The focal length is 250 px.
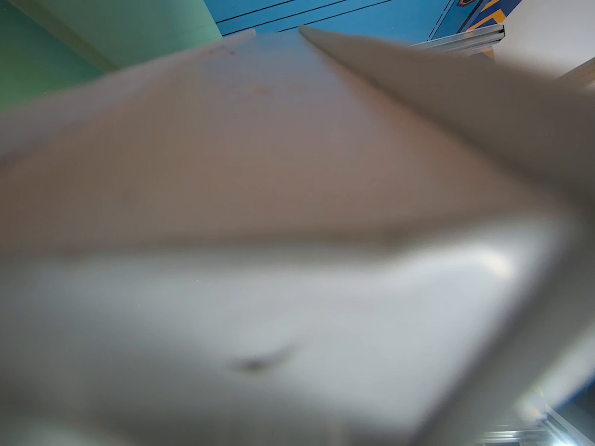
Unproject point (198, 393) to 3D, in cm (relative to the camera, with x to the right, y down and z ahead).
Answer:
(-1.6, 2.5, 4.0)

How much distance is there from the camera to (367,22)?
58.4 centimetres

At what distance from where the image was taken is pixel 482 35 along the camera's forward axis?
0.688 meters

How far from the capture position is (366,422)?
0.065m

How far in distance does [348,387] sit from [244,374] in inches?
0.84

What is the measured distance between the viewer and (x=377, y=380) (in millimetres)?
66

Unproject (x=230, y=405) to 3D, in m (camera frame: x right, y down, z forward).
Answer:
(-0.011, 0.028, 0.041)

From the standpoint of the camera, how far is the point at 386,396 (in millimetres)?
69

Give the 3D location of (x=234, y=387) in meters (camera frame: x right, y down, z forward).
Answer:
(-0.010, 0.025, 0.041)

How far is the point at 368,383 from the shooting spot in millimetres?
62

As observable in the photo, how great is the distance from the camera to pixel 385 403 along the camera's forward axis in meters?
0.069

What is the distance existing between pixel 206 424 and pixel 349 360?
1.51 inches

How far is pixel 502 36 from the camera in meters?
0.689

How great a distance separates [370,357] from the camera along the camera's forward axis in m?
0.061
